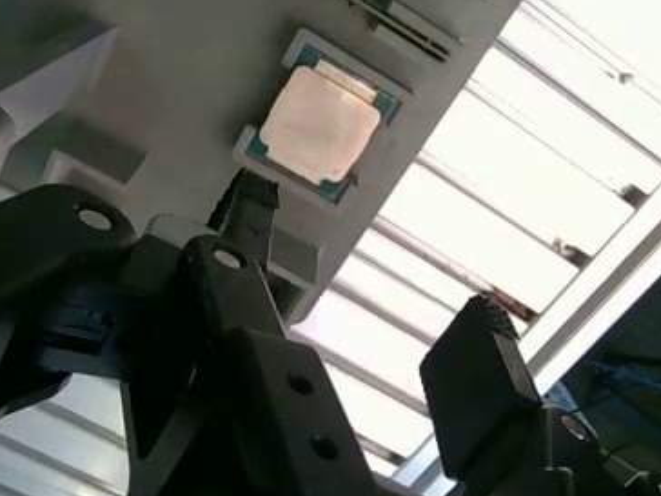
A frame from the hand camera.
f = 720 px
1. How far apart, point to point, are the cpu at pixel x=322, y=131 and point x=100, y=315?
Roughly 225 millimeters.
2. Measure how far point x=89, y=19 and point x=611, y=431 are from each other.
They're about 1323 millimeters apart.
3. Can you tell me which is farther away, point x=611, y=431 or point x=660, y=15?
Point x=611, y=431 is deeper.
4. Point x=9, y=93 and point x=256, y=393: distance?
~172 millimeters
